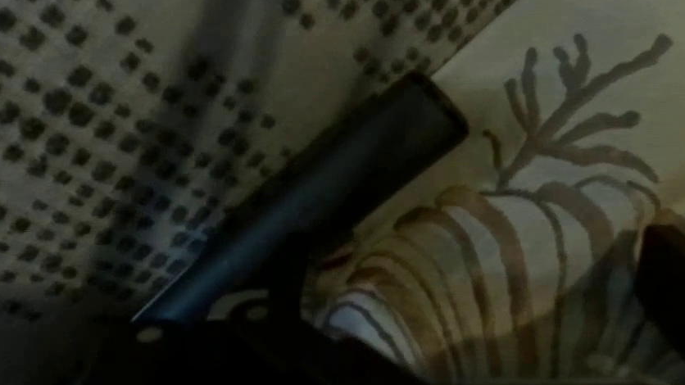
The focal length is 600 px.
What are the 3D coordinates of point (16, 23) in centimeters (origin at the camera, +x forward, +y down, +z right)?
(14.8, -4.1, -7.8)

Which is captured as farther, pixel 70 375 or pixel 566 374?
pixel 70 375

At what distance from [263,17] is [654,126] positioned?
116mm

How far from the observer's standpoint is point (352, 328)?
0.17m

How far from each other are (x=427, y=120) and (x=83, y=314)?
117 millimetres

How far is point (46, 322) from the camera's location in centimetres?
18.2

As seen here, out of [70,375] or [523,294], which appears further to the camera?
[70,375]

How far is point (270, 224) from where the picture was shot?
0.553ft

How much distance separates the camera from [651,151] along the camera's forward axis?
0.17 metres

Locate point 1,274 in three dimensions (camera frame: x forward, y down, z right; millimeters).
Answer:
(173, 23, -95)

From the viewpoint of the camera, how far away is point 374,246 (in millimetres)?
185

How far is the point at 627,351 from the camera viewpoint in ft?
0.51

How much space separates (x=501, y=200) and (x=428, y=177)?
2.3cm

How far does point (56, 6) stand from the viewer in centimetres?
14.9

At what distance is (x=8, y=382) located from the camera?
0.19 metres

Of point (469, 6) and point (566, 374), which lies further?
point (469, 6)

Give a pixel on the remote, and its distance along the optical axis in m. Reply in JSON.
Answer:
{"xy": [344, 173], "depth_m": 0.167}
